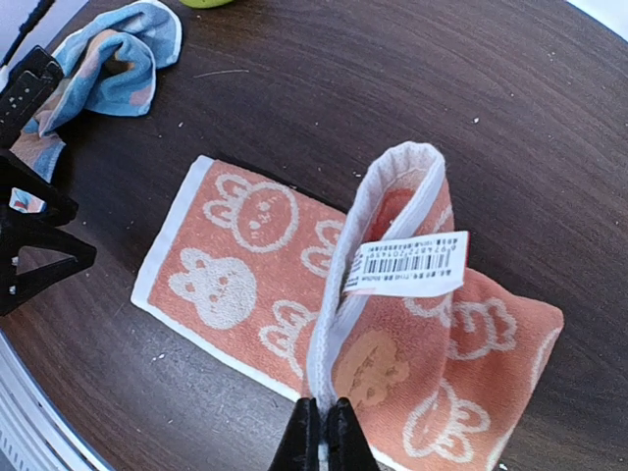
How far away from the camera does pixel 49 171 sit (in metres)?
0.251

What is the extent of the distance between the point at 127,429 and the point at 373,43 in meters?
0.397

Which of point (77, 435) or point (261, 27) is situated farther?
point (261, 27)

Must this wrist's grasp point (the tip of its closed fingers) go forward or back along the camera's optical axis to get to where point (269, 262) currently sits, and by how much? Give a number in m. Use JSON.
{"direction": "forward", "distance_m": 0.131}

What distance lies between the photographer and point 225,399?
0.685 ft

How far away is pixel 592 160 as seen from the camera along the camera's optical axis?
226mm

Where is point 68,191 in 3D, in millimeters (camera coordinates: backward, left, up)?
(-263, 248, 41)

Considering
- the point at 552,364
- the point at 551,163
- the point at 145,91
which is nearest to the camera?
the point at 552,364

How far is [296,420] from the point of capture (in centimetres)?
7.7

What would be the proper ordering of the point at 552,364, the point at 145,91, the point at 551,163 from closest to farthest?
the point at 552,364
the point at 551,163
the point at 145,91

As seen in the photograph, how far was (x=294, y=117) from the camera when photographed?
0.256 metres

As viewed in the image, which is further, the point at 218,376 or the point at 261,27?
the point at 261,27

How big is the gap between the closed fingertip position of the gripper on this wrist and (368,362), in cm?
5.4

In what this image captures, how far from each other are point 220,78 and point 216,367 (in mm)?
244

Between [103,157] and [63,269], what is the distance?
14.4 centimetres

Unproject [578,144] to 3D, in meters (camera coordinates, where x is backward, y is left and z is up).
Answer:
(-0.231, -0.236, 0.081)

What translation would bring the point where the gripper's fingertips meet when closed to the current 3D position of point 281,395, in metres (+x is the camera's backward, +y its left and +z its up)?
(-0.115, 0.027, -0.056)

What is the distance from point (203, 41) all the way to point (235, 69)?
0.064 m

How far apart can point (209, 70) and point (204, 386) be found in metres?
0.273

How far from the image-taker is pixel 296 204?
0.226 metres

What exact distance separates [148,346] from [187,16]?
1.137 feet

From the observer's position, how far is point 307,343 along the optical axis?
0.207 m

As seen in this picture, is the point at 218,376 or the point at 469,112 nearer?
the point at 218,376

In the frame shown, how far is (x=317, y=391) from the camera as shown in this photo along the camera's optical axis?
0.290ft

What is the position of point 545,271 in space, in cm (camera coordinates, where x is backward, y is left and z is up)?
(-21.0, -17.0, -2.8)

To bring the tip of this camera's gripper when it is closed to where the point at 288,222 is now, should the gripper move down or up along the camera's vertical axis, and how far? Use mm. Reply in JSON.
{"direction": "up", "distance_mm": 62}

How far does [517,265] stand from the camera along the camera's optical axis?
213mm
